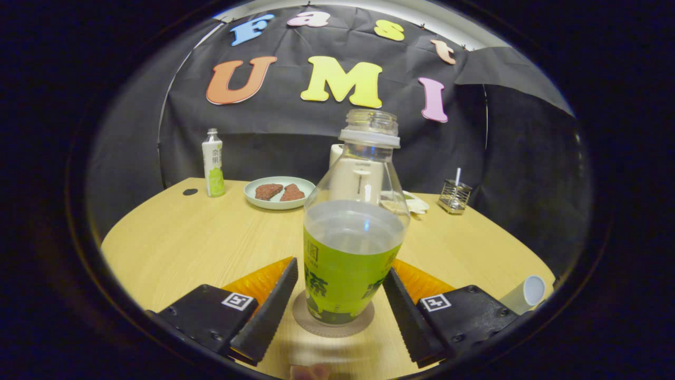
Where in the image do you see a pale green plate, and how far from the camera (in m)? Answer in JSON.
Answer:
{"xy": [279, 193], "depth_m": 0.488}

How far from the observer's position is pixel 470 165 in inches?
30.30

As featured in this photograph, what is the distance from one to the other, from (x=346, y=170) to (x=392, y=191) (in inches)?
1.17

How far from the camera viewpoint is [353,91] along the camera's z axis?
0.577 m

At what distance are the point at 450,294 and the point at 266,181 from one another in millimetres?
578

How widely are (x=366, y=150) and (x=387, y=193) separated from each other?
31 mm

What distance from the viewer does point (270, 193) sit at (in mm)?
461

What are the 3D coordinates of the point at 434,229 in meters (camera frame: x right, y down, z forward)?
(0.239, 0.107, 0.387)

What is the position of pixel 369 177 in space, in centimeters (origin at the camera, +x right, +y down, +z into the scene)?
(1.5, -1.1, 9.4)

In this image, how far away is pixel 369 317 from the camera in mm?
141

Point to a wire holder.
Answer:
(454, 196)

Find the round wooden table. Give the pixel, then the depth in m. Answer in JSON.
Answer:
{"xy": [201, 237], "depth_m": 0.238}

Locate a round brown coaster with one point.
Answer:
(335, 331)

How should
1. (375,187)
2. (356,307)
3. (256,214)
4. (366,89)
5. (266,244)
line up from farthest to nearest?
(366,89), (256,214), (266,244), (356,307), (375,187)

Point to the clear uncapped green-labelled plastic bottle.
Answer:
(352, 248)

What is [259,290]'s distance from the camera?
0.085 meters

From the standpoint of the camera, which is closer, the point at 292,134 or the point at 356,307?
the point at 356,307

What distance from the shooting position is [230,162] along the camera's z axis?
1.873ft

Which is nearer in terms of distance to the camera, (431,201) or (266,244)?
(266,244)

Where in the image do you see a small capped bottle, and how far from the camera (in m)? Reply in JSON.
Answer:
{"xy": [212, 164], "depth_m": 0.367}

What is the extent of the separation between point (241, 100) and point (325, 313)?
781 millimetres

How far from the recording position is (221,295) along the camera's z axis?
0.060m

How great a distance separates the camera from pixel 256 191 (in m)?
0.463
